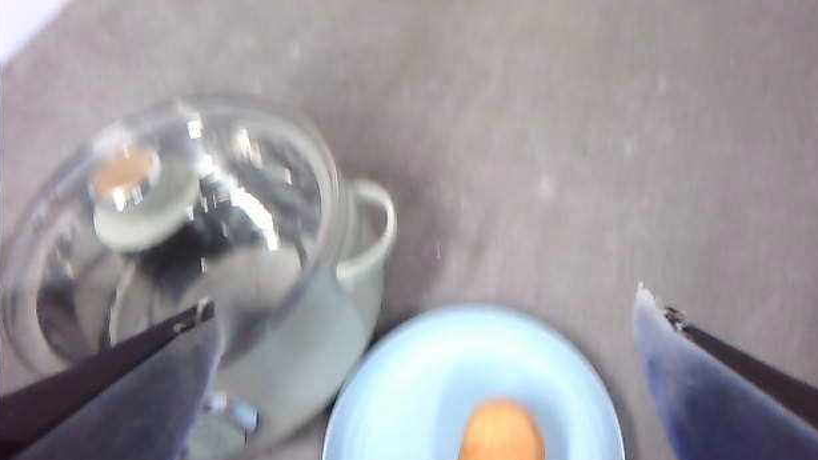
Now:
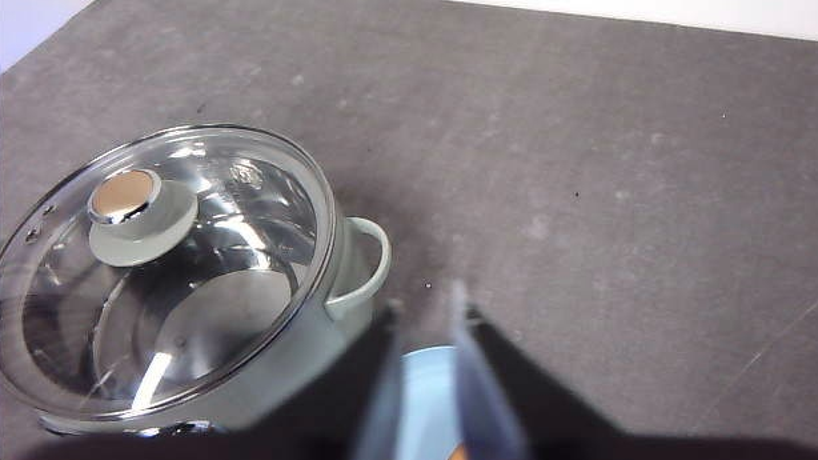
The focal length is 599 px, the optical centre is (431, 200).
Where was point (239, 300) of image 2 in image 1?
[250, 280]
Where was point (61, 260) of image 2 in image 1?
[72, 250]
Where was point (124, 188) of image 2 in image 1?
[124, 169]
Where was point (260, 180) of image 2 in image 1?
[261, 153]
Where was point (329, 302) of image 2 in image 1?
[339, 274]
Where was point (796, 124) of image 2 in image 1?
[807, 62]
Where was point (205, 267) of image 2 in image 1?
[215, 249]
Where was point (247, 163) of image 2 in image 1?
[246, 139]
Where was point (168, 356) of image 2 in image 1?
hidden
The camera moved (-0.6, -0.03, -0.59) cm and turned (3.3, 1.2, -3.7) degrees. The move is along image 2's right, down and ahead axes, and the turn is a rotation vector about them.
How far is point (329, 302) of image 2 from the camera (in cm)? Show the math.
Match in image 1: (339, 274)
Lens distortion: small
Without the rotation = (339, 274) rotated by (-3.3, -1.2, 3.7) degrees = (320, 303)
Disparity in x = 320 - 329 = -9 px, too small to triangulate
Depth: about 38.5 cm
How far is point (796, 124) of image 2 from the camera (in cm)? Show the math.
Match in image 1: (807, 62)
Lens distortion: small
Without the rotation = (807, 62) rotated by (-3.3, -1.2, 3.7) degrees = (793, 123)
Disparity in x = 793 - 796 = -3 px, too small to triangulate
Depth: about 59.0 cm
